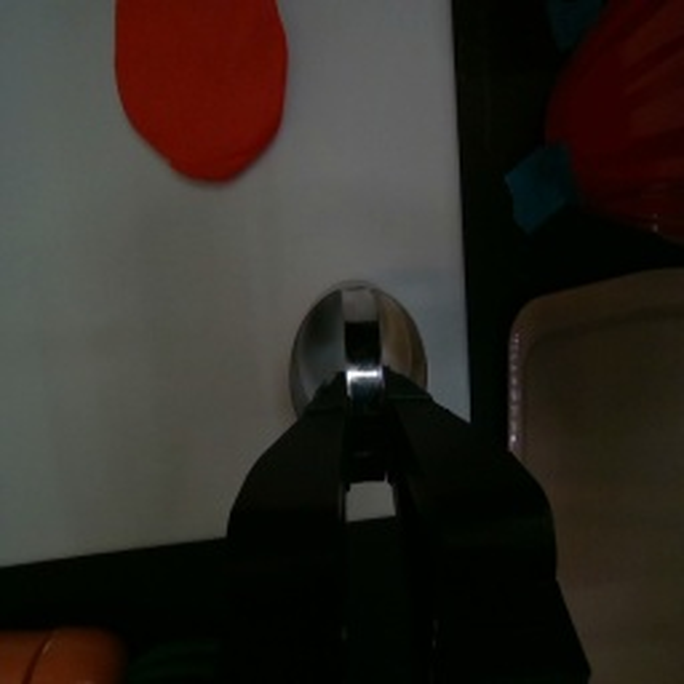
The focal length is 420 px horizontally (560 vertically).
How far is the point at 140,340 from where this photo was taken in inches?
7.60

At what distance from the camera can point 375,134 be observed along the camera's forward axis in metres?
0.19

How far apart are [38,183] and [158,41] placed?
0.07m

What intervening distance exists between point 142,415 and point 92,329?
3.8cm

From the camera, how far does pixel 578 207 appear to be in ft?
0.63

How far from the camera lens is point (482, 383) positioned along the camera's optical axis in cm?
19.7

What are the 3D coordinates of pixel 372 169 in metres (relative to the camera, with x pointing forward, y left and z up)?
(0.188, -0.015, 0.058)

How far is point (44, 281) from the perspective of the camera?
191mm

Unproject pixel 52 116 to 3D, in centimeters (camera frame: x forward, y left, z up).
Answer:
(18.5, 12.8, 7.6)

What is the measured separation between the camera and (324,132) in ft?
0.61

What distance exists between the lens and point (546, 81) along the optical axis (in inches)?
7.41

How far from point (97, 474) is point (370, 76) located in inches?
7.40

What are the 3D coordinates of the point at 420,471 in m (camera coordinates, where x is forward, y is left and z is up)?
(0.083, -0.016, -0.019)

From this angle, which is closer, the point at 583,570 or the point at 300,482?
the point at 300,482

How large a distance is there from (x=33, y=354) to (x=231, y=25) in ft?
0.47

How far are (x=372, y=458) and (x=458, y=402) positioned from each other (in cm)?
9.9

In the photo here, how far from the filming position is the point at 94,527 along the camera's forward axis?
0.20m

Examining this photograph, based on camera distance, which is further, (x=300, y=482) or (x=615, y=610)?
(x=615, y=610)

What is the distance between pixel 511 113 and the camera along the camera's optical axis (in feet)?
0.62

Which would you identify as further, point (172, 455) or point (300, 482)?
point (172, 455)
